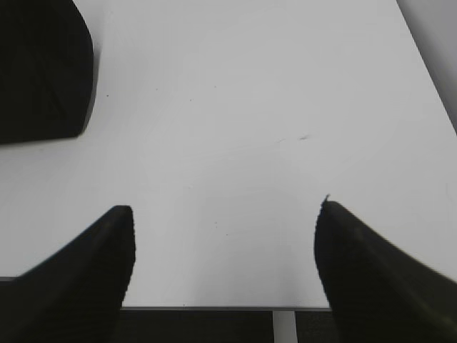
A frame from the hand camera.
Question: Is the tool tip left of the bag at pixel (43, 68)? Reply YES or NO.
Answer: NO.

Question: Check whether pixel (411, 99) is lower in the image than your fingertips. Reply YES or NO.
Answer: NO.

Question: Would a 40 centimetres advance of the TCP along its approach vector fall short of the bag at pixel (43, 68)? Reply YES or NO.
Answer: NO.

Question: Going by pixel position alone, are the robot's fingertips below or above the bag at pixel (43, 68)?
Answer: Below.

